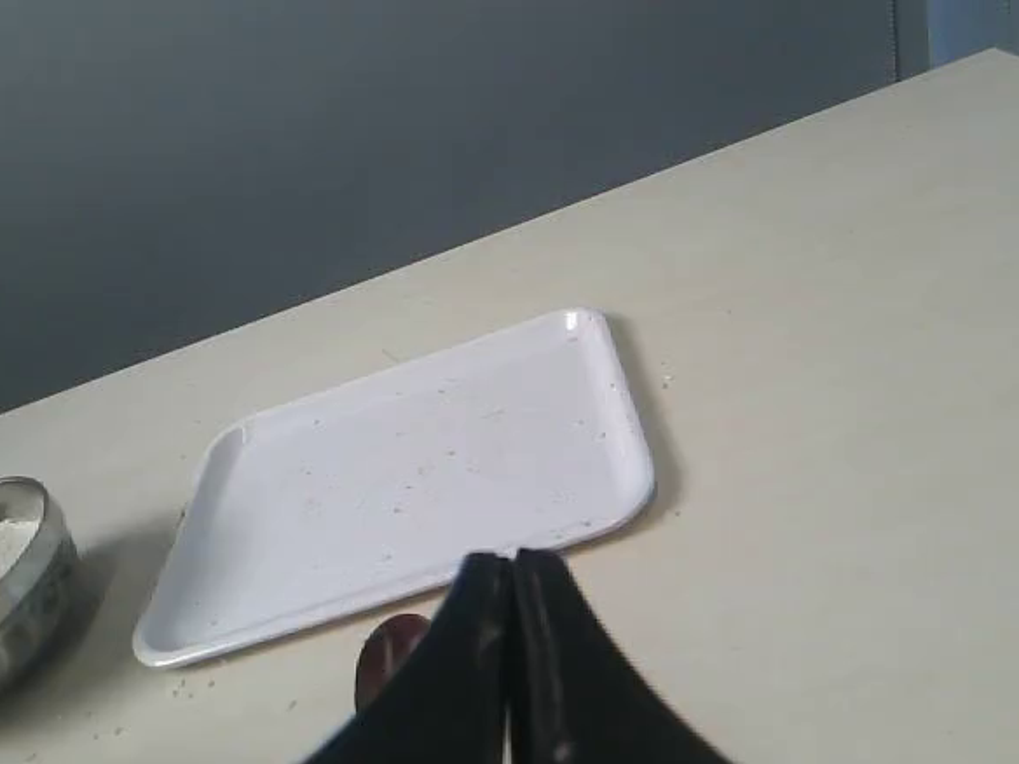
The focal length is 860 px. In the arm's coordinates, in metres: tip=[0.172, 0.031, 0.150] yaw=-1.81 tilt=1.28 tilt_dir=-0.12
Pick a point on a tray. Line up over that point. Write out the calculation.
Tray: pixel (419, 480)
Where the gripper would land: below the image
Offset right in the image ~ -0.123 m
Offset up in the image ~ 0.242 m
Image right, in the arm's axes = (cos(yaw), sin(yaw)) = (cos(-1.81), sin(-1.81)) = (-0.237, -0.972)
Image up, in the arm's axes = (-sin(yaw), cos(yaw)) = (0.972, -0.237)
Move = offset right * image right + offset up * image up = -0.123 * (-0.237, -0.972) + 0.242 * (0.972, -0.237) = (0.264, 0.062) m
Goal = tip + move = (0.172, 0.031) + (0.264, 0.062) = (0.436, 0.093) m
Distance to move = sqrt(0.264**2 + 0.062**2) = 0.271 m
Lined up before the move (within 0.02 m)? 0.271 >= 0.02, so no
